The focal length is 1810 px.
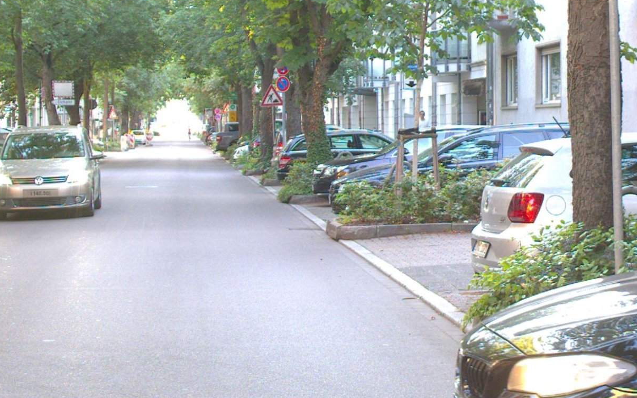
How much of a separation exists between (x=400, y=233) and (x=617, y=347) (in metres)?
18.4

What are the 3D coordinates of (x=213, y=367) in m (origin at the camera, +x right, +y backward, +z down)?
(-0.69, -11.91, 1.09)

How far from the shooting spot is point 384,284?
18.4 metres

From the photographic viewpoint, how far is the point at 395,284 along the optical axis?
60.5 ft

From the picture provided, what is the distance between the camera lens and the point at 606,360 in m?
6.53

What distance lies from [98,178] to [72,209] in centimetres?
253

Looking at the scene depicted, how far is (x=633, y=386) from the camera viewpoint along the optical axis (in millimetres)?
6467

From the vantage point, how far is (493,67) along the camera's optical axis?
54404 mm

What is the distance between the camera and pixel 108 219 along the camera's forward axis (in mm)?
30763

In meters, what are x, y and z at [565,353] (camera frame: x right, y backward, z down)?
(0.91, -6.69, 0.57)

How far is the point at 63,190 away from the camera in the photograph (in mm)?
31920

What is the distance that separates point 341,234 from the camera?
1063 inches

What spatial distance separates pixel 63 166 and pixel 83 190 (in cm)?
53

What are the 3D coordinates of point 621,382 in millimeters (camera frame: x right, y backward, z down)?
(1102, -6564, 663)

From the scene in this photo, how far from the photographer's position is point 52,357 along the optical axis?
1225 centimetres
